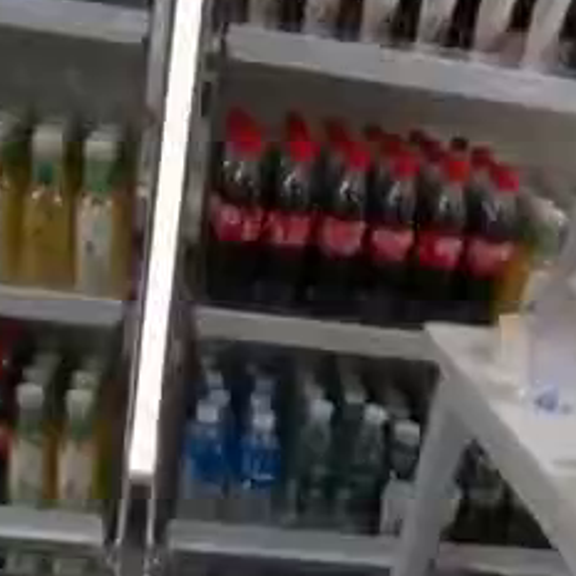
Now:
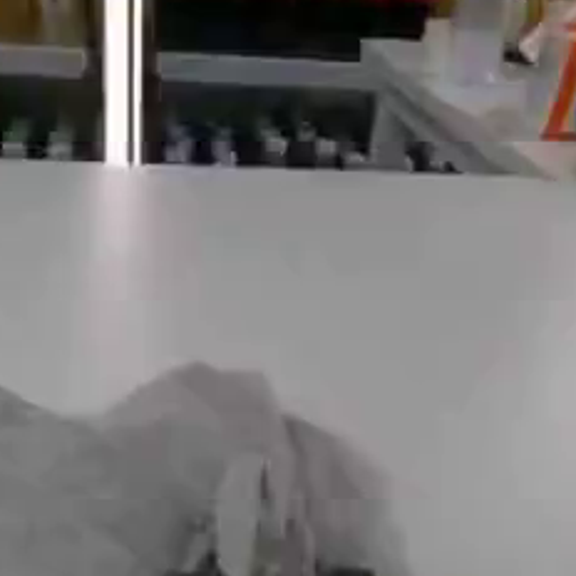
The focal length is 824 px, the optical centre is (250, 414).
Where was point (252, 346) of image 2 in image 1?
out of view
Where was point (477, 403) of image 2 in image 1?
out of view
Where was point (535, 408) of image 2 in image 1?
out of view
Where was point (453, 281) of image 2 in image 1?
out of view
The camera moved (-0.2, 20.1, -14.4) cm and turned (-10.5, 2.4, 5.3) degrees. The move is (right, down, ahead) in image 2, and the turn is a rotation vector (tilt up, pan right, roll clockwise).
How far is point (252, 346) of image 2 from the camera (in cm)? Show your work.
Same point in image 1: out of view, so can't triangulate
Estimated depth ~ 37.6 cm
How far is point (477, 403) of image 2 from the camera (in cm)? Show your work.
Same point in image 1: out of view, so can't triangulate
Estimated depth ~ 35.3 cm
